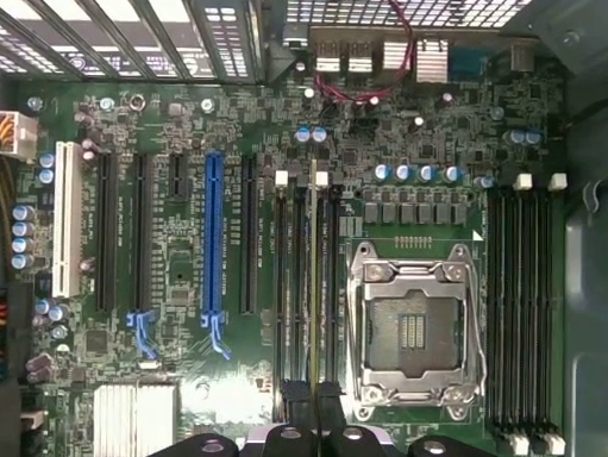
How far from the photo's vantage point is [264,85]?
27.2cm

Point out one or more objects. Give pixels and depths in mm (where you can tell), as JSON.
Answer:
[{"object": "ram", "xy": [314, 336]}, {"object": "empty processor socket", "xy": [417, 330], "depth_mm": 273}]

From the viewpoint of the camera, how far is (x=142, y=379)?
0.873 feet

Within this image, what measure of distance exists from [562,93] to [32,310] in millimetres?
334

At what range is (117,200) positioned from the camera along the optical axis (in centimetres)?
26.5

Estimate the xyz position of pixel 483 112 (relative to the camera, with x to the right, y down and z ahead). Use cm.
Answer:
(10.6, -6.9, 27.9)

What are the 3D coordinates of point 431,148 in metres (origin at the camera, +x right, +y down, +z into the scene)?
(0.074, -0.047, 0.276)

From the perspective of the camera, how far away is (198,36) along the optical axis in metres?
0.204

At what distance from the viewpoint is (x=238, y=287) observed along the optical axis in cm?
26.9

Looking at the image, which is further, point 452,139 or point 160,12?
point 452,139

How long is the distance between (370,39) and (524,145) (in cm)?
11.2

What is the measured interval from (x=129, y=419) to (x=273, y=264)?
11.8 centimetres

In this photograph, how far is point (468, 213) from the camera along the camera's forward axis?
0.908 ft

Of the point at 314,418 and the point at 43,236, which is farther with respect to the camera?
the point at 43,236

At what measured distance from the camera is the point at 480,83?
0.914ft

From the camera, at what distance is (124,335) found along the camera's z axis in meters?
0.266

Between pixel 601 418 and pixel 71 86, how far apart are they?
0.345m
